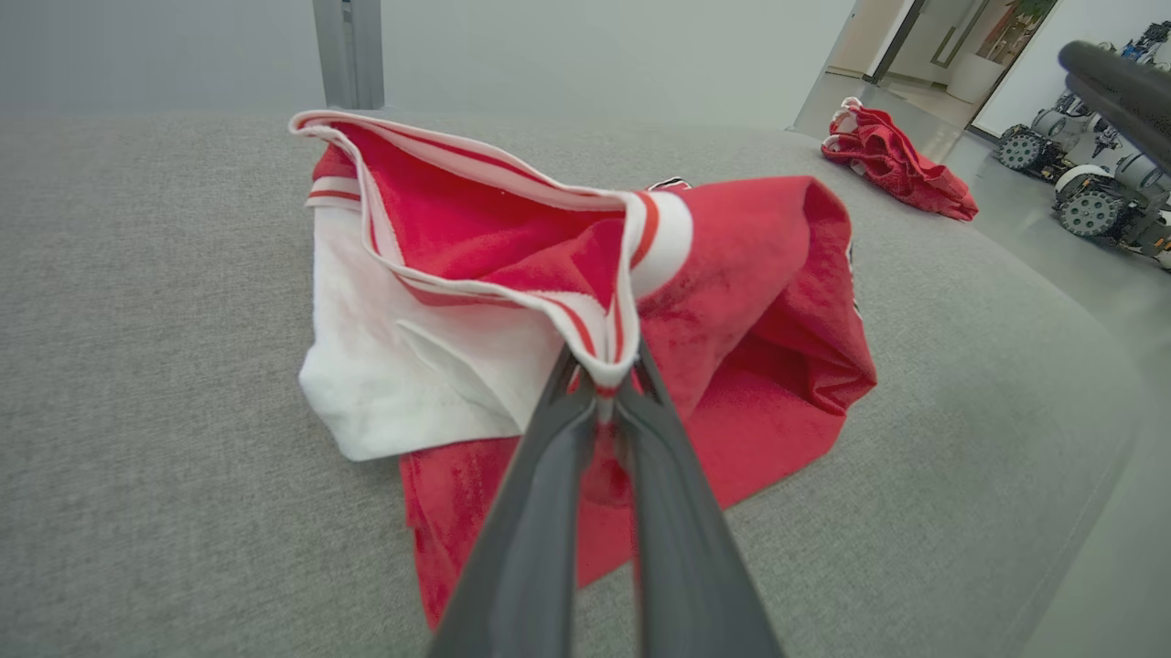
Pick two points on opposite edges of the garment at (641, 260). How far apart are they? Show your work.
Real span: about 15.0 cm
Opposite edges: (412, 351), (826, 188)
Span in pixels = sqrt((826 - 412)^2 + (351 - 188)^2) = 445 px
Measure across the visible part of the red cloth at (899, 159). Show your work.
Real span: about 17.2 cm
Opposite edges: (832, 121), (975, 203)
Span in pixels = sqrt((975 - 832)^2 + (203 - 121)^2) = 165 px
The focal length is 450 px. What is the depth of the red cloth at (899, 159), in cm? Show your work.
Distance from the camera = focal length * real span / span in pixels = 450 * 17.2 / 165 = 46.9 cm
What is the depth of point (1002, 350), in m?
0.303
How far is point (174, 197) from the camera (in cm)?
20.6
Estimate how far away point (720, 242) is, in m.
0.125
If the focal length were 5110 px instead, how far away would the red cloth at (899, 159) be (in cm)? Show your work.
Distance from the camera = focal length * real span / span in pixels = 5110 * 17.2 / 165 = 532.7 cm
